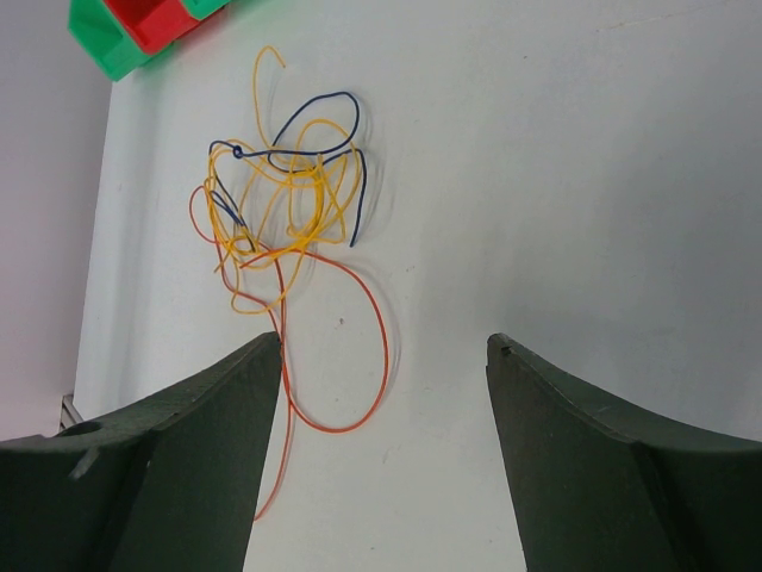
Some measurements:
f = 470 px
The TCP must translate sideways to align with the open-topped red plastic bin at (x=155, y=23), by 217 mm left.
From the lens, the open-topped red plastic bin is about 435 mm away.
